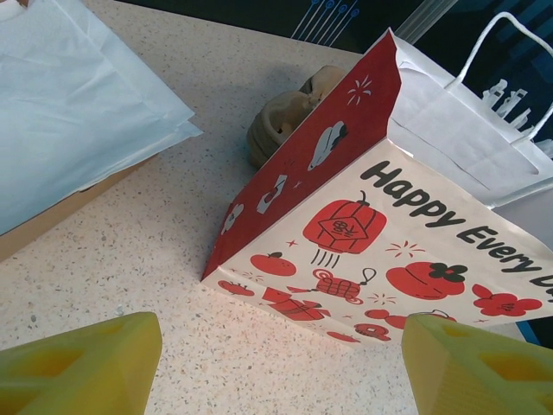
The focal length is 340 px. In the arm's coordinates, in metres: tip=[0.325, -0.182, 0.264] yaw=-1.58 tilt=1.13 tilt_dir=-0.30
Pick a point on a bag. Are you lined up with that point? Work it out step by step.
Bag: at (346, 239)
Going straight down, the gripper lands at: (121, 388)
Offset right in the image ≈ 0.093 m
Offset up in the image ≈ 0.083 m
Image right, in the arm's axes = (cos(yaw), sin(yaw)) = (cos(-1.58), sin(-1.58)) = (-0.009, -1.000)
Image up, in the arm's axes = (-sin(yaw), cos(yaw)) = (1.000, -0.009)
Move = offset right × image right + offset up × image up = 0.093 × (-0.009, -1.000) + 0.083 × (1.000, -0.009) = (0.082, -0.094) m
Target = tip + move = (0.325, -0.182) + (0.082, -0.094) = (0.407, -0.276) m
Distance to move = √(0.082² + (-0.094)²) = 0.125 m
Lined up (within 0.02 m)? 0.125 ≥ 0.02, so no
